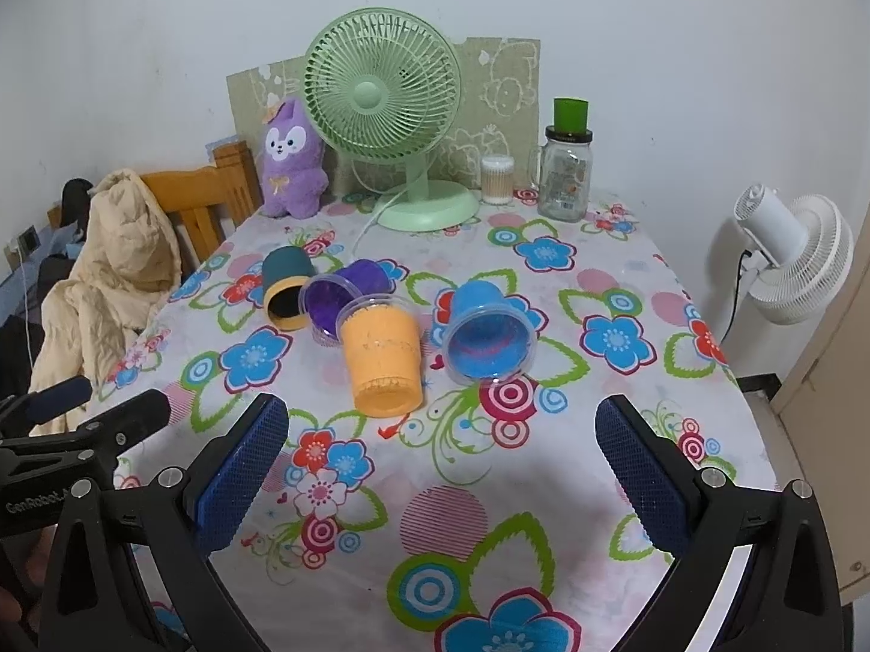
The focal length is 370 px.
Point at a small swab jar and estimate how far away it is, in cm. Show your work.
Position in the image: (497, 179)
Endpoints: (497, 154), (497, 205)
Size in pixels = 205 - 154 = 51 px
Physical size ≈ 8.6 cm
Depth = focal length · physical size / size in pixels = 370 · 8.6 / 51 = 62.4 cm
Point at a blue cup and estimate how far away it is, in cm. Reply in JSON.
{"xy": [487, 332], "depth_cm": 34.8}
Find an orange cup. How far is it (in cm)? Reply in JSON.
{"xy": [382, 356], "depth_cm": 26.9}
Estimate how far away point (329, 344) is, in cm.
36.1
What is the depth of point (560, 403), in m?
0.29
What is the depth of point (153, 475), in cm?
22.6
